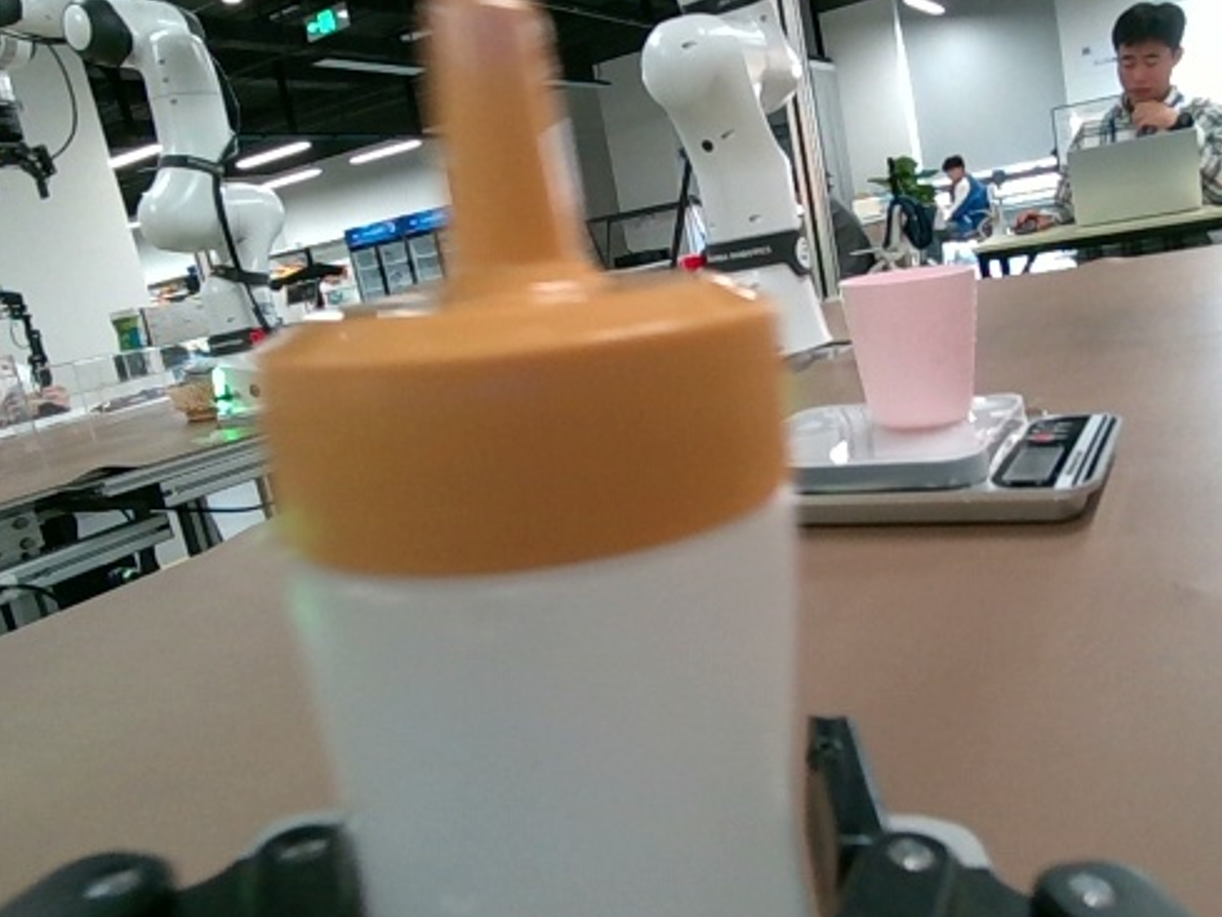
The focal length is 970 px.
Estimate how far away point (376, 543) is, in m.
0.088
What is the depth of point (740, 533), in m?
0.098
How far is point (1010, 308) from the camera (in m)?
1.241
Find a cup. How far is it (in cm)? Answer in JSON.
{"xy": [908, 343], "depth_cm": 51.4}
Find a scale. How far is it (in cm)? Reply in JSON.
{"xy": [1023, 468], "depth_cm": 48.5}
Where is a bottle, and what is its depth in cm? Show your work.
Position in the image: (548, 683)
Edge pixels: (273, 462), (787, 431)
Size in the image = sqrt((787 - 273)^2 + (462 - 431)^2) = 515 px
Actual size: about 5.1 cm
Distance = focal length * actual size / size in the image = 970 * 5.1 / 515 = 9.6 cm
